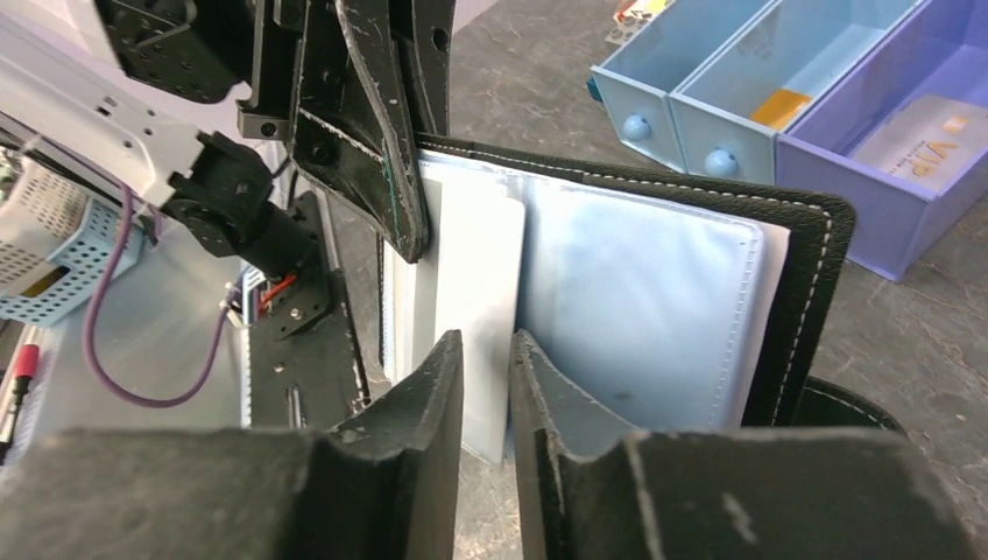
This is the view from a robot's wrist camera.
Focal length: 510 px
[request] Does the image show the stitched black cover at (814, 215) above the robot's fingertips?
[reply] yep
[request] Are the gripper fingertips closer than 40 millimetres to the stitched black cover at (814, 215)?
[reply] nope
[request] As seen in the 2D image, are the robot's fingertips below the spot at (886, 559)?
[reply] nope
